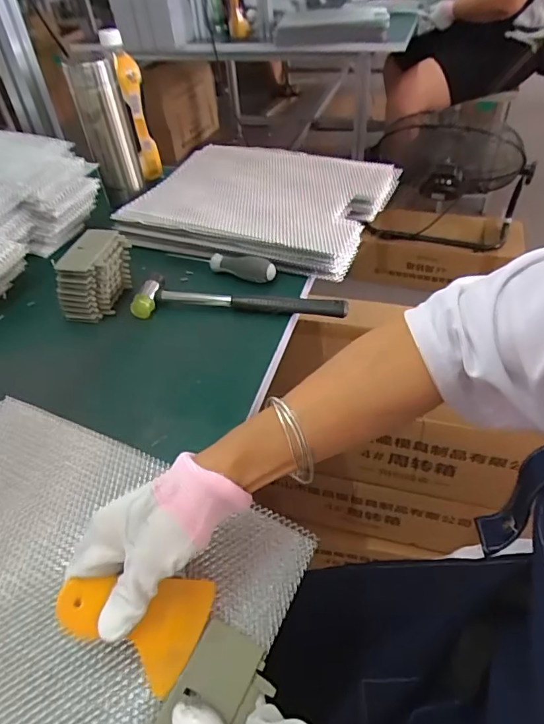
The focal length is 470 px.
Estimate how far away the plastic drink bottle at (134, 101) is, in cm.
75.7
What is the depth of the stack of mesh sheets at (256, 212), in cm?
69.6
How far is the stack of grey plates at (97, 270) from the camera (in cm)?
56.0
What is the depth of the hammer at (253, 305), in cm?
55.4
